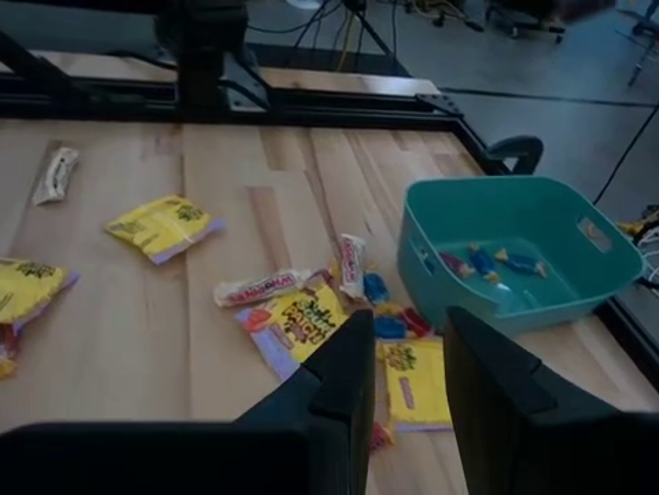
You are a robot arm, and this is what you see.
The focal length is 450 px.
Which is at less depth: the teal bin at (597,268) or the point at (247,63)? the teal bin at (597,268)
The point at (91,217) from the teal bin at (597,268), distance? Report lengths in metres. 0.484 m
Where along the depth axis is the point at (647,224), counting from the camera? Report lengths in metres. 1.831 m
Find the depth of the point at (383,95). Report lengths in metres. 0.673 m
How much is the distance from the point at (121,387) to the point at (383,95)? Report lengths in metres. 0.535 m
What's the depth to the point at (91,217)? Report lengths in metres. 0.424 m
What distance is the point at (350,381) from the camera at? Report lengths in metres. 0.069 m
